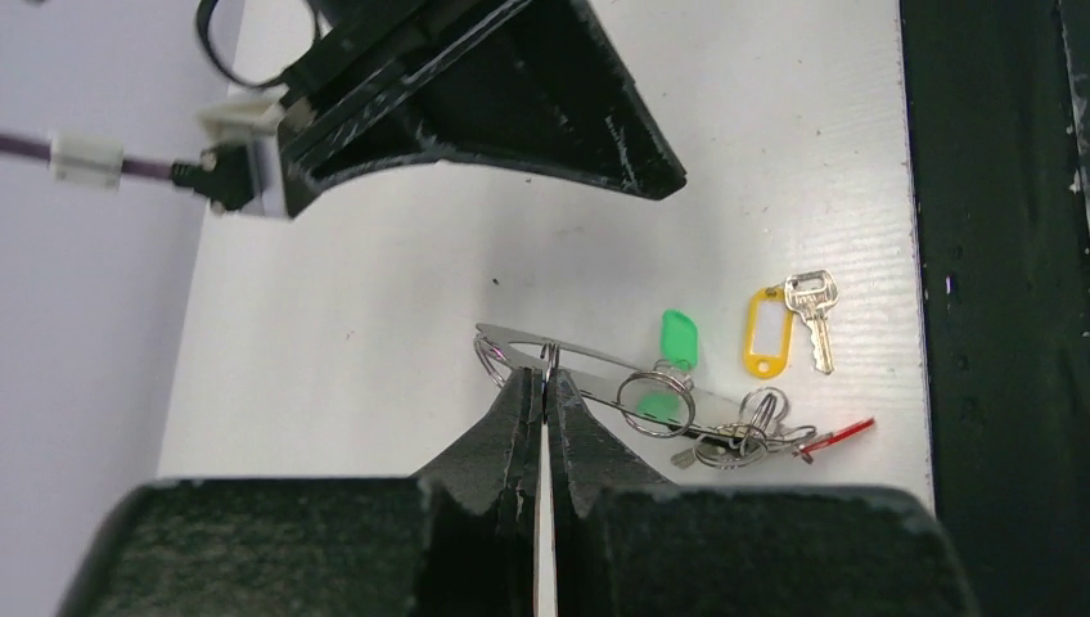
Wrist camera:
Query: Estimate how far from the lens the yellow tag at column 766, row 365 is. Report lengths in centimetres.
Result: Roughly 30.5 centimetres.
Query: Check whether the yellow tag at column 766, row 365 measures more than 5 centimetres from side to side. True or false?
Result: False.
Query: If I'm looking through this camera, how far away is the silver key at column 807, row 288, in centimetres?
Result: Roughly 30.1 centimetres.
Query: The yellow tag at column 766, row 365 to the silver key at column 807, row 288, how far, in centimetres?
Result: Roughly 4.7 centimetres.
